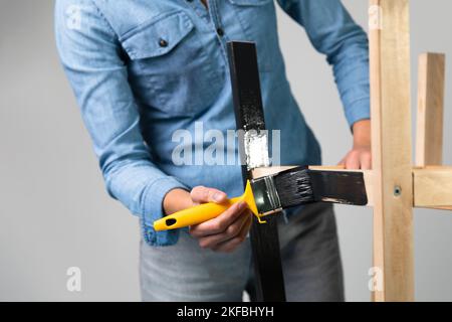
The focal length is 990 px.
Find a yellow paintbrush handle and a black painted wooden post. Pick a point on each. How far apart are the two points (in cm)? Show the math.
Yellow paintbrush handle: at (205, 212), depth ≈ 145.4 cm
Black painted wooden post: at (252, 132), depth ≈ 150.8 cm
Gap in the image plane ≈ 13.9 cm
Depth gap = 150.8 - 145.4 = 5.4 cm
Distance = √(gap in the image plane² + depth gap²) = √(13.9² + 5.4²) = 14.9 cm
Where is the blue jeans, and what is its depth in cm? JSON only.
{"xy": [238, 270], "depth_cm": 176.0}
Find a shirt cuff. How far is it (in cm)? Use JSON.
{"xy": [158, 211], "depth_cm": 157.7}
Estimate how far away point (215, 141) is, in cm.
170.4
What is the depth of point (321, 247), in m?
1.815
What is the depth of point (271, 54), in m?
1.752
